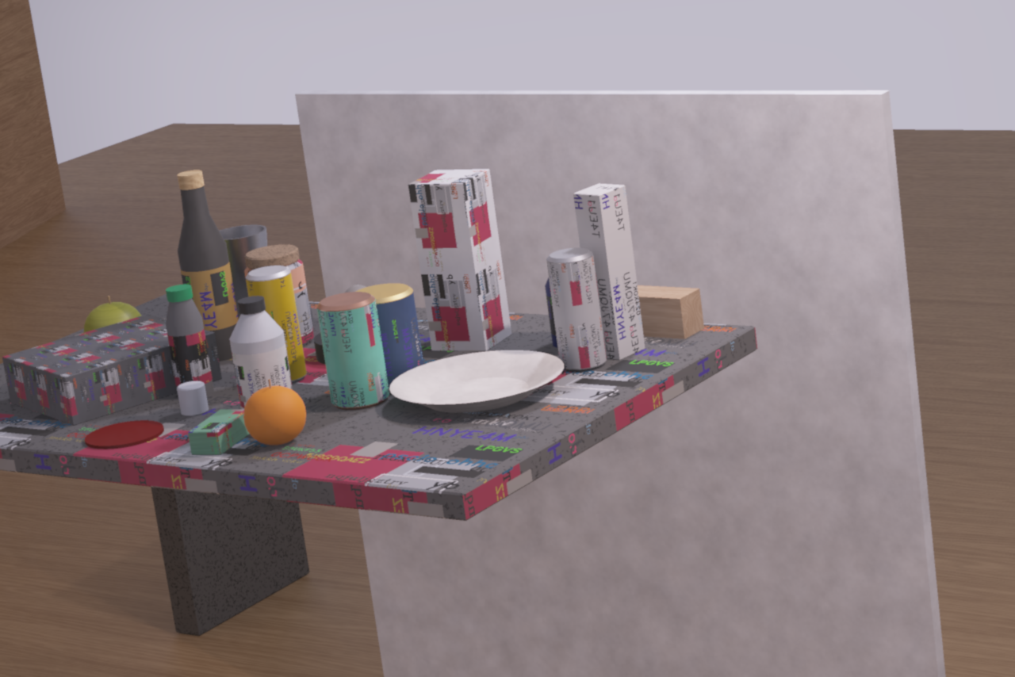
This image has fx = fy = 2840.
Operator: I'm checking: the box at (218, 433) further than 5m from the camera?
Robot: no
Operator: Between the box at (218, 433) and the can at (353, 350), what's the distance, in metres?
Robot: 0.19m
Operator: checking depth order, the bottle at (187, 338) or pixel (504, 252) nearer the camera?
Robot: the bottle at (187, 338)
Operator: Check which of pixel (623, 153) and pixel (159, 432) is farther from the camera.
Robot: pixel (623, 153)
Operator: Tell me the distance between the bottle at (187, 338) and pixel (320, 319). In metres, please.
Robot: 0.21m
